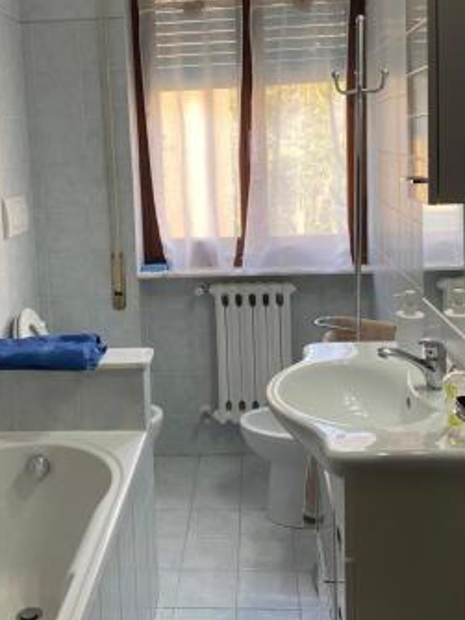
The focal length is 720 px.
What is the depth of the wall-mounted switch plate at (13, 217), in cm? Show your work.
Opposite edges: (13, 196), (17, 237)
True span: about 16.3 cm
Span in pixels = sqrt((17 - 13)^2 + (237 - 196)^2) = 41 px
Distance from the camera = focal length * true span / span in pixels = 720 * 16.3 / 41 = 286.2 cm
